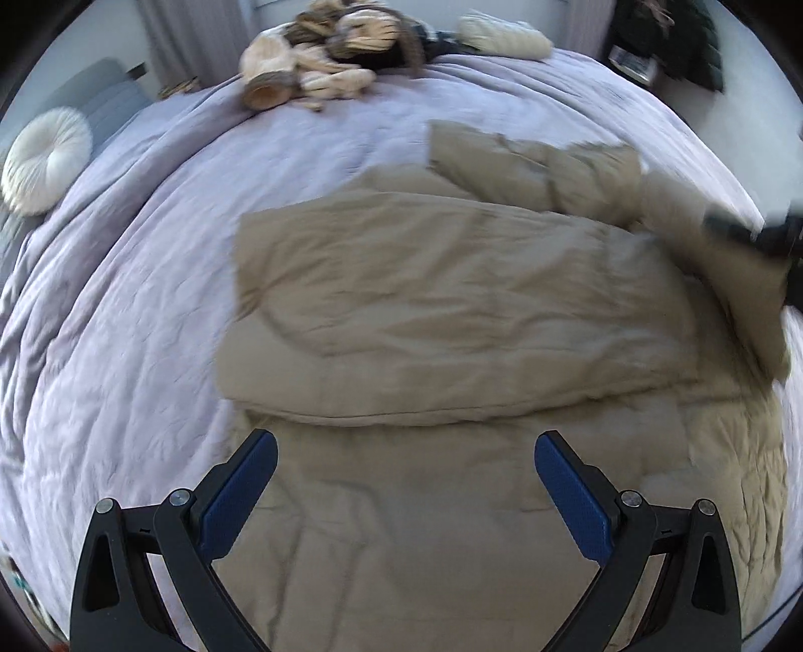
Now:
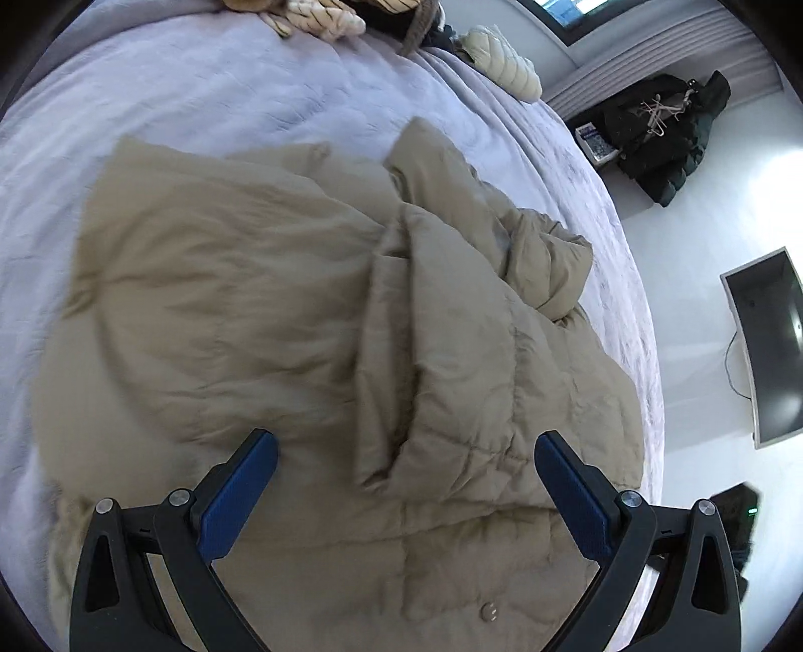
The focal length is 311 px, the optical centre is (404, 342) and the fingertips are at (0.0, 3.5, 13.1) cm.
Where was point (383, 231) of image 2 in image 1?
[422, 197]
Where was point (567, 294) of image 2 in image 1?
[624, 191]
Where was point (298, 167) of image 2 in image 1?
[358, 186]
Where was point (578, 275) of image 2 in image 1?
[626, 173]
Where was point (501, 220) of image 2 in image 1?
[538, 160]
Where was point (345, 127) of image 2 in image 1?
[394, 152]
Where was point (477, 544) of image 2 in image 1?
[588, 428]
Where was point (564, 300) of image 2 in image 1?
[624, 196]
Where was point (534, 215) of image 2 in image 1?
[572, 145]
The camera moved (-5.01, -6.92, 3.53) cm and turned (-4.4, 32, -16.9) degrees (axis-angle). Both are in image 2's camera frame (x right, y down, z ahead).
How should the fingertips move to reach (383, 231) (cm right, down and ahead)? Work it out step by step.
Same point in image 1: (422, 197)
Lens distortion: too large to triangulate
Depth by eye ≈ 14.1 cm
Right of the camera ≈ -1.0 cm
Down from the camera ≈ -5.3 cm
Offset = (right, down, depth) - fingertips = (-1.0, -5.3, 14.1) - (0.0, 3.5, 13.1) = (-1.0, -8.8, 1.0) cm
Between the fingers? no
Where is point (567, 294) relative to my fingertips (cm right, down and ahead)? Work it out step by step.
Same point in image 1: (624, 191)
Lens distortion: too large to triangulate
Depth by eye ≈ 25.5 cm
Right of the camera ≈ 15.0 cm
Down from the camera ≈ -4.4 cm
Offset = (right, down, depth) - fingertips = (15.0, -4.4, 25.5) - (0.0, 3.5, 13.1) = (15.0, -7.9, 12.4) cm
Between the fingers? no
